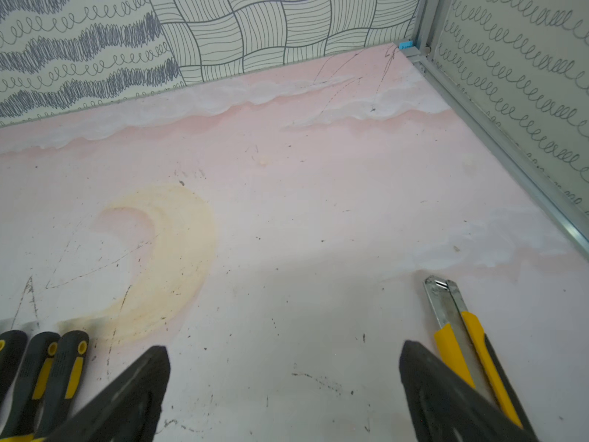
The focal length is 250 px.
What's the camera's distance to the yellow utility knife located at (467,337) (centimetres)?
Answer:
15.4
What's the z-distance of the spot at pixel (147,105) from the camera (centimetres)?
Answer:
35.3
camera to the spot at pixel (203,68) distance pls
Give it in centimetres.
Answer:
39.0
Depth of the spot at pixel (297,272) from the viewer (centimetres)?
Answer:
20.0
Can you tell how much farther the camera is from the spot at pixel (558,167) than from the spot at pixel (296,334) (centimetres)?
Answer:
9.6
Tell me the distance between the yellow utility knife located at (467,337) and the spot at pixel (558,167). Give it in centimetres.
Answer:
23.9
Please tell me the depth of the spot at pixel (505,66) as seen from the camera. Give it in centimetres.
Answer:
30.6
